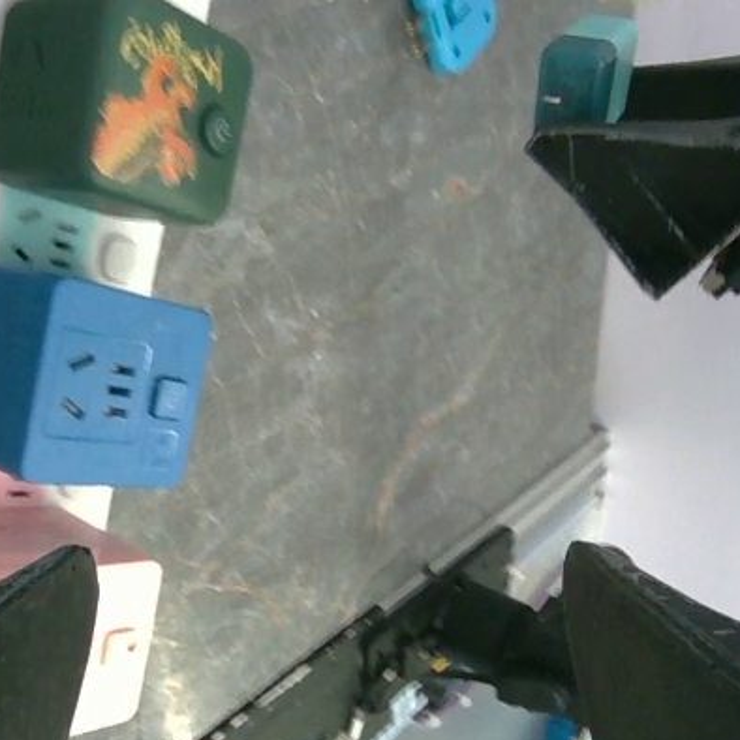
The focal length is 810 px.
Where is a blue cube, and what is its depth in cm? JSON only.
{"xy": [76, 355], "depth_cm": 22.8}
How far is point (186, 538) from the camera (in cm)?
40.7
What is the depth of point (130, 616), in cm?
26.9
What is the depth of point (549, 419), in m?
0.715
